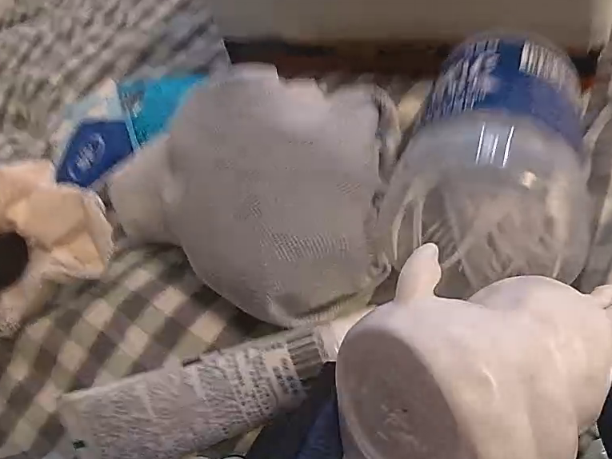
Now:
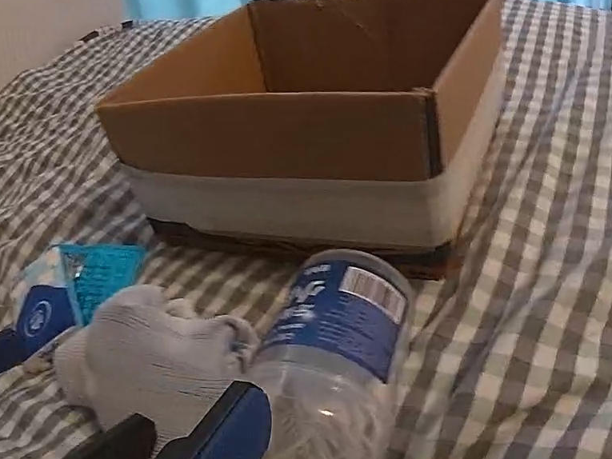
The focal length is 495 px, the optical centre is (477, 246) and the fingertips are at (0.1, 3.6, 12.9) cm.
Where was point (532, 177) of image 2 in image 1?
out of view
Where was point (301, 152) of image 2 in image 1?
out of view
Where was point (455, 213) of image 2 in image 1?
[608, 21]
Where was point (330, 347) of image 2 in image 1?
[527, 113]
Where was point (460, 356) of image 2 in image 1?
out of view
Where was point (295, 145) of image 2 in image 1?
out of view
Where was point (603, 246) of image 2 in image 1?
out of view
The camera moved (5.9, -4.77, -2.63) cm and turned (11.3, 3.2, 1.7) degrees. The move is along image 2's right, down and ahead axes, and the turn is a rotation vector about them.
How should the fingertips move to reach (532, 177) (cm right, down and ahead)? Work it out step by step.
Same point in image 1: out of view, so can't triangulate
Depth: about 31.2 cm
Right of the camera = (x - centre x) * depth / focal length = (532 - 477) * 31.2 / 495 = 3.5 cm
Down from the camera = (y - centre y) * depth / focal length = (177 - 246) * 31.2 / 495 = -4.3 cm
Offset = (right, down, depth) - fingertips = (3.5, -4.3, 31.2) - (0.1, 3.6, 12.9) = (3.4, -7.9, 18.3) cm
Between the fingers? no
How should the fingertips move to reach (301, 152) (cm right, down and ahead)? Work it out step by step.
Same point in image 1: out of view, so can't triangulate
Depth: about 21.8 cm
Right of the camera: about -8.2 cm
Down from the camera: about -4.4 cm
Offset = (right, down, depth) - fingertips = (-8.2, -4.4, 21.8) - (0.1, 3.6, 12.9) = (-8.3, -8.0, 8.9) cm
Between the fingers? no
